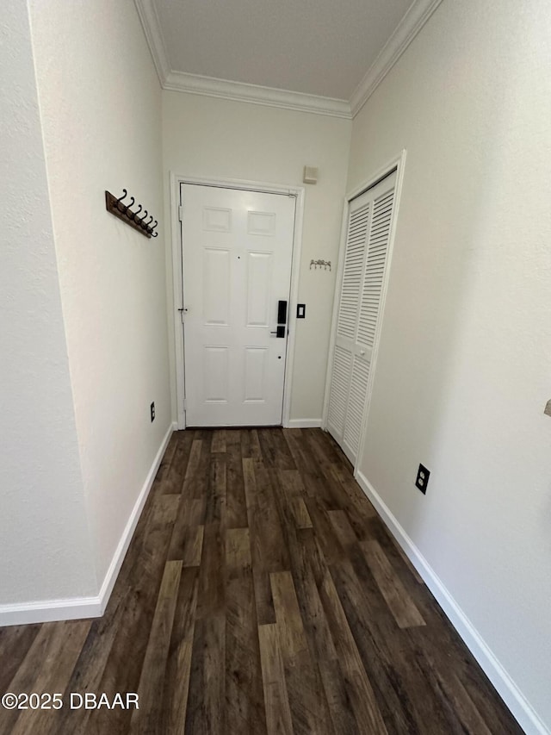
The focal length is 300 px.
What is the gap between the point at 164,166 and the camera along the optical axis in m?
2.17

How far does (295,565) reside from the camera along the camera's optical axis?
1.42m

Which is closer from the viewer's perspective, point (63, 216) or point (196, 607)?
point (63, 216)

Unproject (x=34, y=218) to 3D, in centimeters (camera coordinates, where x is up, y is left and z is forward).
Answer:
(39, 64, 78)

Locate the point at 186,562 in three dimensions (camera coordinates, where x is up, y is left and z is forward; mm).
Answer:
(-919, 421, 1404)

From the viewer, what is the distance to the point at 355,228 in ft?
7.41

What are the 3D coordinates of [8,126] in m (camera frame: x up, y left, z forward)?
(0.59, 0.66, 0.73)

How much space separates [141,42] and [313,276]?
169 centimetres

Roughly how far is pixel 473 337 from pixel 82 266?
56.7 inches

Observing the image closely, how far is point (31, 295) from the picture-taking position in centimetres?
83

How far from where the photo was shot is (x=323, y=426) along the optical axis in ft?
9.25

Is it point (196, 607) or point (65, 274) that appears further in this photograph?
point (196, 607)

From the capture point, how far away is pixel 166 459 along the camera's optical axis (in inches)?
87.1

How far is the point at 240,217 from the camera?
232 cm

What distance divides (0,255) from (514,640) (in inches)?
75.9

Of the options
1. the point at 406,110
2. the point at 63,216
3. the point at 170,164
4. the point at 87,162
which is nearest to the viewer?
the point at 63,216

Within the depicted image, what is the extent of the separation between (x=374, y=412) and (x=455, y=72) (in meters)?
1.67

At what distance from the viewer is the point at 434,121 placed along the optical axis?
4.59 feet

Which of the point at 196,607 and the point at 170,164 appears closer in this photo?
the point at 196,607

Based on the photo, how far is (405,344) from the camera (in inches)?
62.1

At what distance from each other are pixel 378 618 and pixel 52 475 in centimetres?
136

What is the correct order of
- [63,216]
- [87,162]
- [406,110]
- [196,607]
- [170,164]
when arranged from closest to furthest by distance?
[63,216]
[87,162]
[196,607]
[406,110]
[170,164]

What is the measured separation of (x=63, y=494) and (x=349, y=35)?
2.61m
